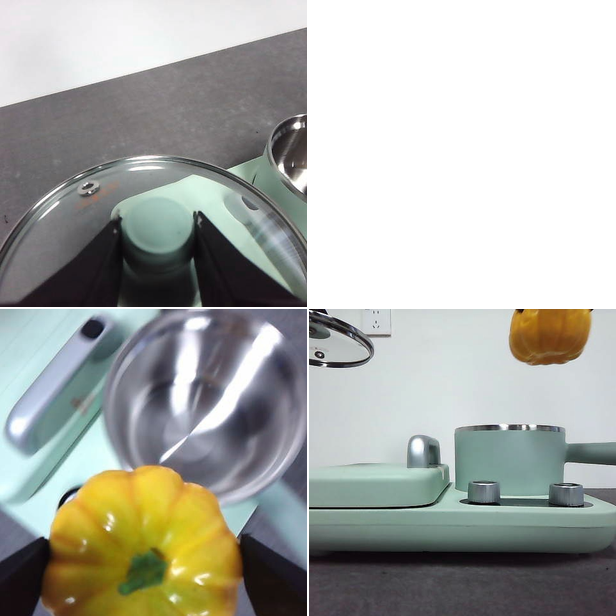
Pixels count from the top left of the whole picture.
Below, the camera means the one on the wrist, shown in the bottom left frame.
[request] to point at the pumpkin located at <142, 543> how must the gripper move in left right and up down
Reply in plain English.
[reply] It needs 0.0 inches left and 0.5 inches up.
